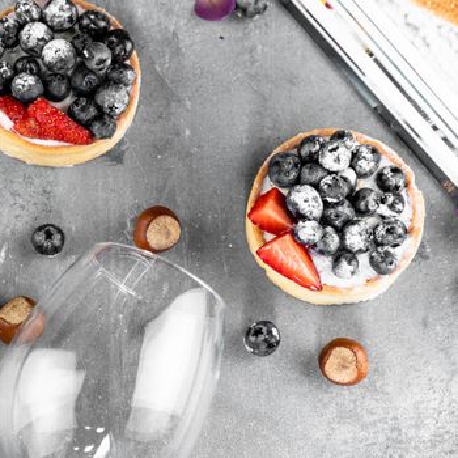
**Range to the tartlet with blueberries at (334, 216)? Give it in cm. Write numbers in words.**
fifty-four centimetres

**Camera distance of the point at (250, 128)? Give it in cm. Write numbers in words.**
fifty-nine centimetres

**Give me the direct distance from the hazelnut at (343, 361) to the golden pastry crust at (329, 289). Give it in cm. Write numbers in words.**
four centimetres

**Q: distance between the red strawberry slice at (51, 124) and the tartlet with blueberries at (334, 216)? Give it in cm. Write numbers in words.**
twelve centimetres

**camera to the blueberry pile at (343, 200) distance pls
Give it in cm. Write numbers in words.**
fifty-four centimetres

